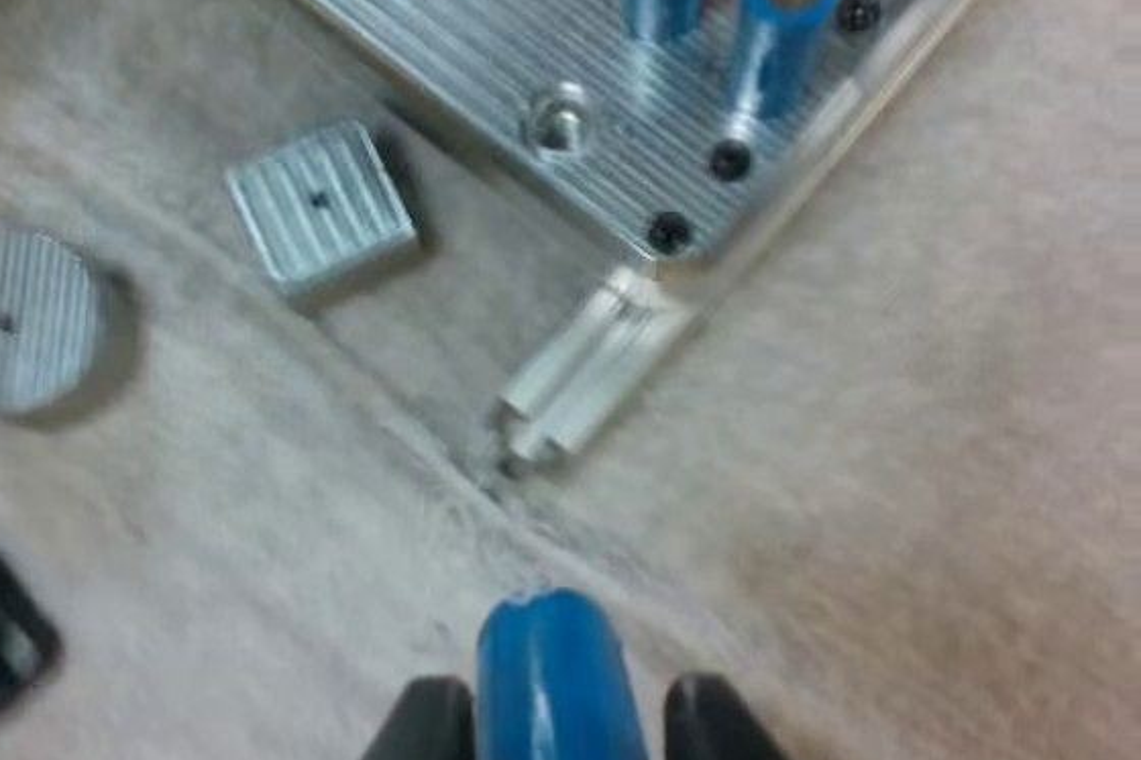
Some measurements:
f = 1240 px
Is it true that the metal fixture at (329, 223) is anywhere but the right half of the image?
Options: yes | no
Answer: yes
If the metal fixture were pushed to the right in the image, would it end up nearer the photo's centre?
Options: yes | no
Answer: yes
